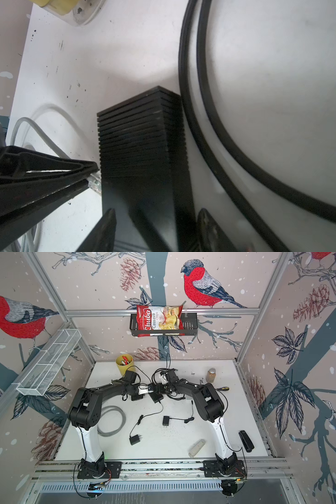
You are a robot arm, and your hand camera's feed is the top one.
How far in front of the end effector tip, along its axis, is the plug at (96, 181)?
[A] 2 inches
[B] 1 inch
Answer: A
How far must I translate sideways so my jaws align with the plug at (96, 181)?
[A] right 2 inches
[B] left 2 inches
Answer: B
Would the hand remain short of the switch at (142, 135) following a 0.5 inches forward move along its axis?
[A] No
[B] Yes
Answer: B
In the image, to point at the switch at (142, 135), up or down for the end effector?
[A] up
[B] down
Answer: A
